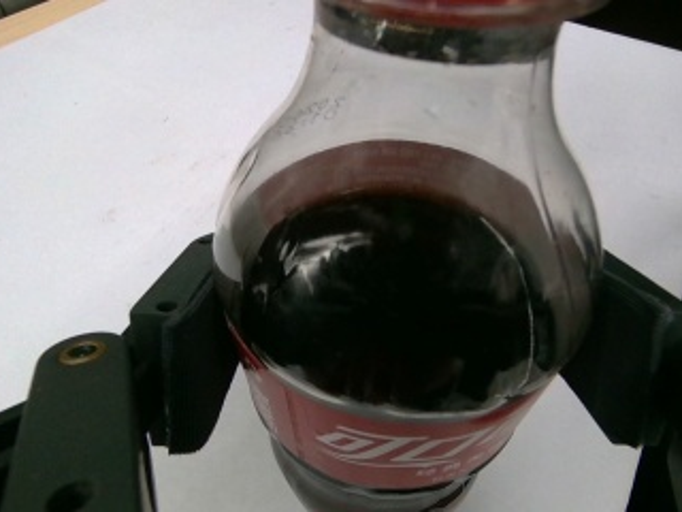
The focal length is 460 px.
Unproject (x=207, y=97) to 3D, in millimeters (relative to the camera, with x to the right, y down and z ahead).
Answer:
(-95, -113, 332)

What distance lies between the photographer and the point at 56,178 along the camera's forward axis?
0.28m

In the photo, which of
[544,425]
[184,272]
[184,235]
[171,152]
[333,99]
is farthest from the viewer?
[171,152]

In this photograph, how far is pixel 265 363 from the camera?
0.250 ft

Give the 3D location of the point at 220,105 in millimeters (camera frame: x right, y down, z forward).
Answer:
(-84, -105, 326)

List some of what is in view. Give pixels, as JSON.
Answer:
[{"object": "small clear plastic cola bottle", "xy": [395, 321]}]

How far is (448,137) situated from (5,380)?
22.3 cm

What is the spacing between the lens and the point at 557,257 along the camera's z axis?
71mm

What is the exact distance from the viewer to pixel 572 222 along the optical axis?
0.237 feet

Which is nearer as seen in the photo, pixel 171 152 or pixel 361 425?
pixel 361 425

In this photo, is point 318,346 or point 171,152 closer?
point 318,346

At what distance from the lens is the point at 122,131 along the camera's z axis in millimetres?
307

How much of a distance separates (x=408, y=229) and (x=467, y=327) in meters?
0.02

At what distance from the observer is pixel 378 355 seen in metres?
0.07

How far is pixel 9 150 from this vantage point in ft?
0.97

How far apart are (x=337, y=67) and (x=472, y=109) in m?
0.02

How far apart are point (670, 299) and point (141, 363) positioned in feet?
0.29

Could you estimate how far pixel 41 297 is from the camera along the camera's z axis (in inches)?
9.00
